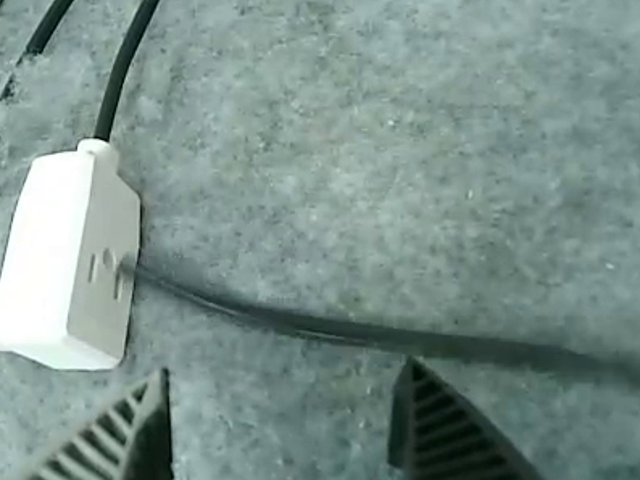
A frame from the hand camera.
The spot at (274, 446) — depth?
about 16.3 centimetres

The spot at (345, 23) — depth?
about 20.6 centimetres

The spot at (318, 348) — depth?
about 17.0 centimetres

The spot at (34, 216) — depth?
about 16.9 centimetres

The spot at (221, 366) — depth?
about 17.3 centimetres

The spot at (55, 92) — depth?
about 21.7 centimetres

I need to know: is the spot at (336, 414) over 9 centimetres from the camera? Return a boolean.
true

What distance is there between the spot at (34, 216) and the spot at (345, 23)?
about 10.0 centimetres

